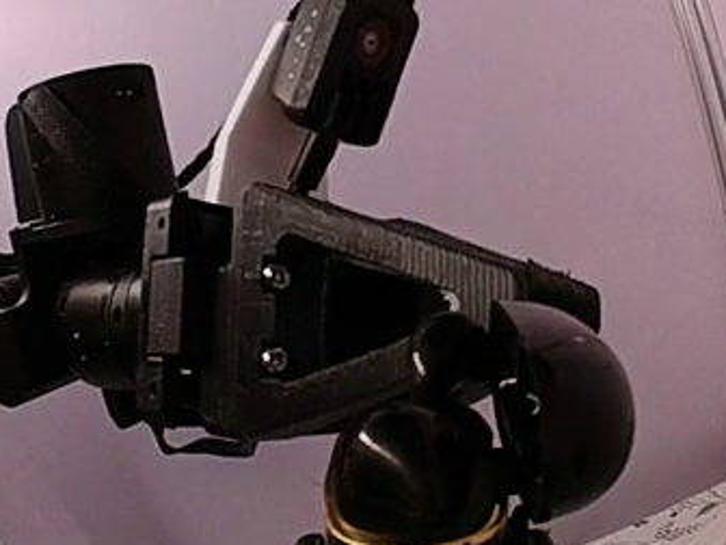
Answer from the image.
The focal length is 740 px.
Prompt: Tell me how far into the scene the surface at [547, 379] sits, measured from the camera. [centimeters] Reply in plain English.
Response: The surface at [547, 379] lies at roughly 7.8 centimeters from the camera.

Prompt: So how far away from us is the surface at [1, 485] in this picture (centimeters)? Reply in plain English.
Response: The scene depth at the surface at [1, 485] is 69.7 centimeters.

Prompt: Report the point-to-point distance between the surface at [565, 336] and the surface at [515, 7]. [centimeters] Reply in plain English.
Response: The surface at [515, 7] lies at a distance from the surface at [565, 336] of about 69.1 centimeters.

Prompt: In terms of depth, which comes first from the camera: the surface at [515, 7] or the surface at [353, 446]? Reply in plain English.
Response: From the camera's viewpoint, the closer of the surface at [515, 7] and the surface at [353, 446] is the surface at [353, 446].

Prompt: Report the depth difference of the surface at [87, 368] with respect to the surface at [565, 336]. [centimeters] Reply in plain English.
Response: The distance from the camera to the surface at [87, 368] exceeds that to the surface at [565, 336] by 18.3 centimeters.

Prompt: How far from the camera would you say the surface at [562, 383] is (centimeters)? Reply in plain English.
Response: The distance from the camera to the surface at [562, 383] is 7.8 centimeters.

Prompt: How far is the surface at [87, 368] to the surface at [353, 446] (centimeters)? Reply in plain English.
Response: Measured in 3D, the distance from the surface at [87, 368] to the surface at [353, 446] is 21.1 centimeters.

